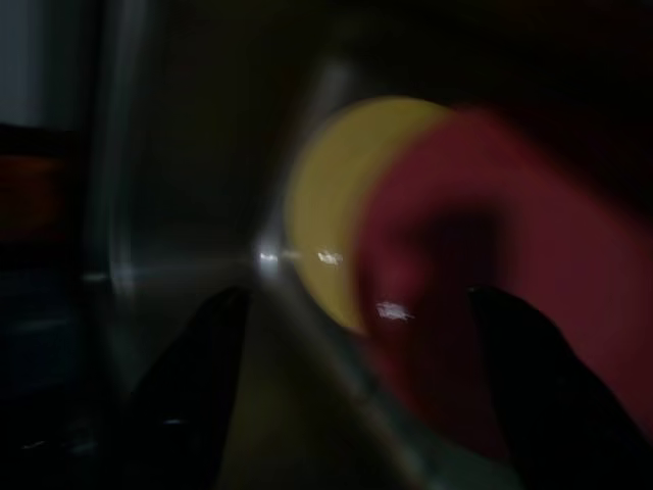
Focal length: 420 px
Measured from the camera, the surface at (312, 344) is 44.2cm away.
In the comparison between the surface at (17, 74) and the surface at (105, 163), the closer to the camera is the surface at (105, 163).
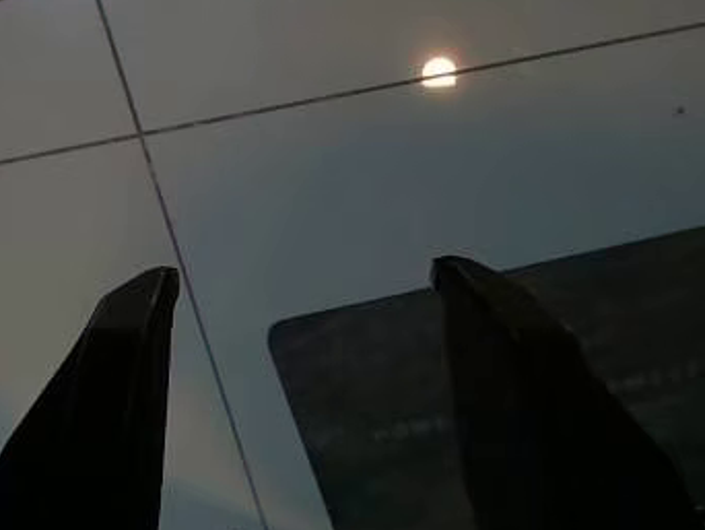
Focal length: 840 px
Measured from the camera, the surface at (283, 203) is 65.6cm away.
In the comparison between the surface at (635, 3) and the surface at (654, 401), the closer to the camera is the surface at (635, 3).
